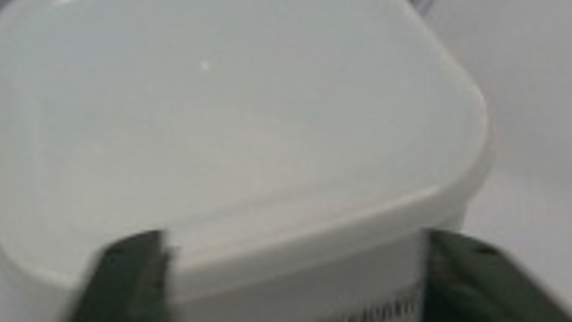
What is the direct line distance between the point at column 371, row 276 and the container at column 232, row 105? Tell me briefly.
Around 5.2 centimeters, point to point.

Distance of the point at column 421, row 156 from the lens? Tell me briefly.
It's roughly 14.9 centimeters from the lens.

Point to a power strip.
I can't see the power strip here.

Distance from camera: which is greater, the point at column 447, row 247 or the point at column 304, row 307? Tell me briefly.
The point at column 304, row 307.

